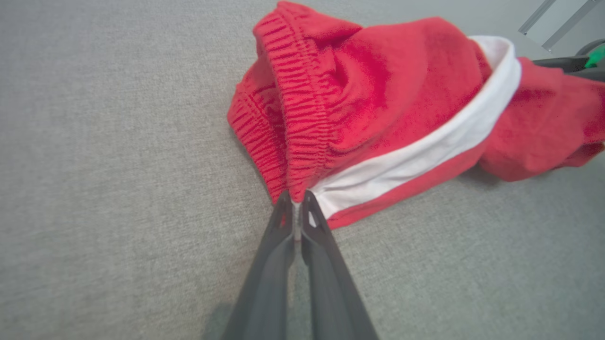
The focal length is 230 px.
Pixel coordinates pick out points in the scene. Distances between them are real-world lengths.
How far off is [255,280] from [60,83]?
0.509 ft

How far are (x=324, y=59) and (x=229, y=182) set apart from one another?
7.0cm

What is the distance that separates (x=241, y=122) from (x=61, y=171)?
3.20 inches

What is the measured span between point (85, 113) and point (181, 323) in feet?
0.372

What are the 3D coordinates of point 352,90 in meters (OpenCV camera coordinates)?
(0.021, -0.037, 0.095)

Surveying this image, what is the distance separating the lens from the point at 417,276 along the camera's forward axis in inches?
4.53

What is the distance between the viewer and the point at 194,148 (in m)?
0.118

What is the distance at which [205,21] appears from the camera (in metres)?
0.186

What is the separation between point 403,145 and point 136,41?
183mm

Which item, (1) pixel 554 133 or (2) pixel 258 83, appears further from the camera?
(1) pixel 554 133

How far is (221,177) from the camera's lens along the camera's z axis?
11.3 cm

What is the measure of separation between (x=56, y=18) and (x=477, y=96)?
0.897 feet

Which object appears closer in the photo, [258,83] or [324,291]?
[324,291]

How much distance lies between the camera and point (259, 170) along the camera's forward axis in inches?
4.42

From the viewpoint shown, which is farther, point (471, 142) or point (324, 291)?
point (471, 142)

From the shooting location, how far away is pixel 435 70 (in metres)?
0.109

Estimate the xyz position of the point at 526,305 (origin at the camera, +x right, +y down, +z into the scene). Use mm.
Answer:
(130, 72, 126)

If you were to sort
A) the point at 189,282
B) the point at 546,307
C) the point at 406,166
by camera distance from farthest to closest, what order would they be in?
the point at 546,307 → the point at 406,166 → the point at 189,282

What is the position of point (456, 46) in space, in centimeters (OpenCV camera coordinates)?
(7.4, -6.4, 10.8)

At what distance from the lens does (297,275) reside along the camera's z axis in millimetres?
100

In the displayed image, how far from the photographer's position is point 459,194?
0.486 ft

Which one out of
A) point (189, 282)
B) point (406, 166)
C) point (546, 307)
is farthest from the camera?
point (546, 307)

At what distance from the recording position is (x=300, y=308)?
0.310ft
